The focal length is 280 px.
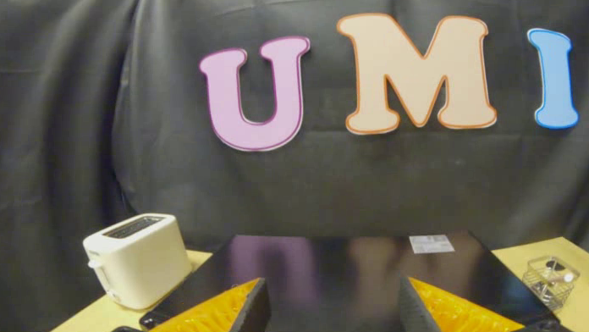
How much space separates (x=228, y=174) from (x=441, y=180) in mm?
514

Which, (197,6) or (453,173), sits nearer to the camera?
(453,173)

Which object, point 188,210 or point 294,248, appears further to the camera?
point 188,210

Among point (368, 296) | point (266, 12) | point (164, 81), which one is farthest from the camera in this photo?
point (164, 81)

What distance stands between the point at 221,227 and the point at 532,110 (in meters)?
0.880

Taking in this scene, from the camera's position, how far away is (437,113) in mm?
535

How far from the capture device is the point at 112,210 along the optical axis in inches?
29.07

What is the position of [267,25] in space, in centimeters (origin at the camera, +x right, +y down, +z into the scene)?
(-8.0, -39.7, 60.8)

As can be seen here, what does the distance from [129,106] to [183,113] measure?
230mm

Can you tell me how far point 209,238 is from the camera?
74.6cm

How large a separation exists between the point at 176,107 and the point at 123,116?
0.751 ft

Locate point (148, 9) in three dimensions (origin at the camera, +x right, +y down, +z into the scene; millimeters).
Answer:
(-536, -609, 708)

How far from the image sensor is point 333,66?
22.86 inches

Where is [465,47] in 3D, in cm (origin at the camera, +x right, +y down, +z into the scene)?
(37.2, -31.7, 48.5)

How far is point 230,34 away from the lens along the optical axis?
63.9 cm

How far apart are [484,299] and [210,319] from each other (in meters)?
0.202

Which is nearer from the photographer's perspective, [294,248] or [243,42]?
[294,248]

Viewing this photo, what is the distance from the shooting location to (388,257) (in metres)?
0.264

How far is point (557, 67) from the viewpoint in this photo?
1.376ft

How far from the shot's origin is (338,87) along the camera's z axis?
0.585 m

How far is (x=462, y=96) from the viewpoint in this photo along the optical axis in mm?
511

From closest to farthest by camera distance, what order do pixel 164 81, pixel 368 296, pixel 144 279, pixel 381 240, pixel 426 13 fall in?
pixel 368 296 < pixel 381 240 < pixel 144 279 < pixel 426 13 < pixel 164 81

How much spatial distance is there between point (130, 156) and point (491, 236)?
41.90 inches
